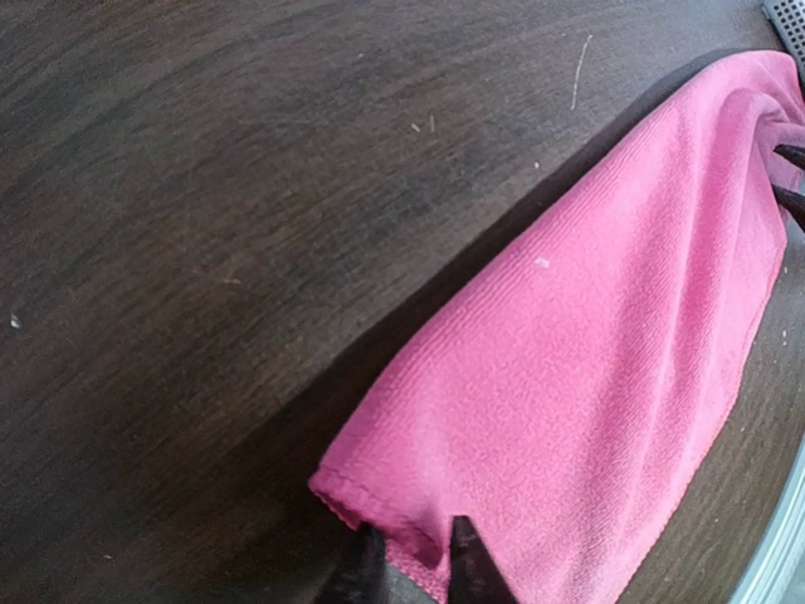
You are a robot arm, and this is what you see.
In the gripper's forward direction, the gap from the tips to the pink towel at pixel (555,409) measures 0.037 metres.
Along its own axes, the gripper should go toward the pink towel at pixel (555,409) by 0.042 metres to the right and 0.010 metres up.
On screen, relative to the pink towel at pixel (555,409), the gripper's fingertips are lower.
